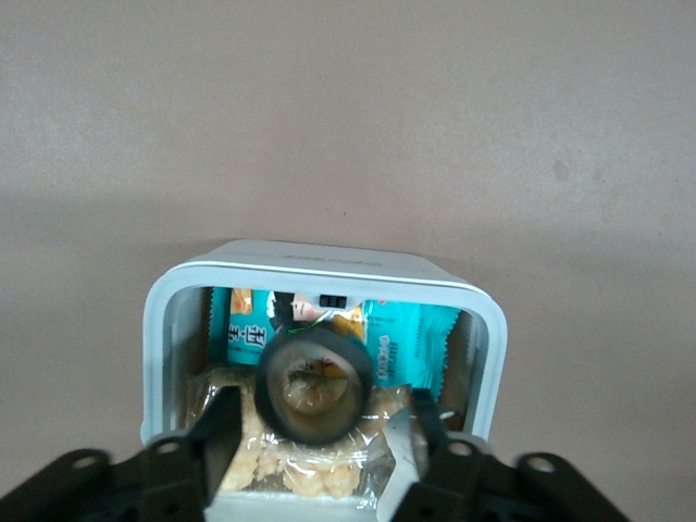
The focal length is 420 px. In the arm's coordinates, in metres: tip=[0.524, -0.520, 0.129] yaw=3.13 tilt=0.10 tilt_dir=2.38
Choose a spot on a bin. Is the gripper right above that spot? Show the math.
Bin: pixel (489, 347)
Where the gripper would land: (324, 391)
Gap right in the picture: about 0.068 m
Gap up in the picture: about 0.027 m
Picture right, in the arm's axes = (cos(yaw), sin(yaw)) = (cos(3.13), sin(3.13)) = (-1.000, 0.012)
Picture up, in the arm's axes = (-sin(yaw), cos(yaw)) = (-0.012, -1.000)
Move = gap right * picture right + gap up * picture up = 0.068 * (-1.000, 0.012) + 0.027 * (-0.012, -1.000) = (-0.068, -0.026) m
Target = tip + move = (0.524, -0.520) + (-0.068, -0.026) = (0.456, -0.546) m
Distance to move = sqrt((-0.068)^2 + (-0.026)^2) = 0.073 m
Lined up (within 0.02 m)? 0.073 >= 0.02, so no
